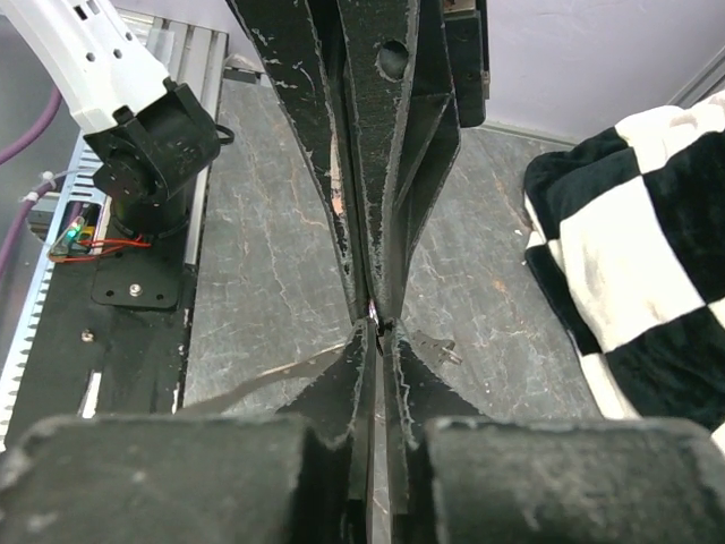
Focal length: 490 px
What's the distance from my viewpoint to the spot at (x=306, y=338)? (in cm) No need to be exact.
47 cm

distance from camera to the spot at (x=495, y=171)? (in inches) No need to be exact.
26 in

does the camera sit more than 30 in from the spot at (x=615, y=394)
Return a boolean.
false

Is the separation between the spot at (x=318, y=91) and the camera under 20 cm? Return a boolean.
true

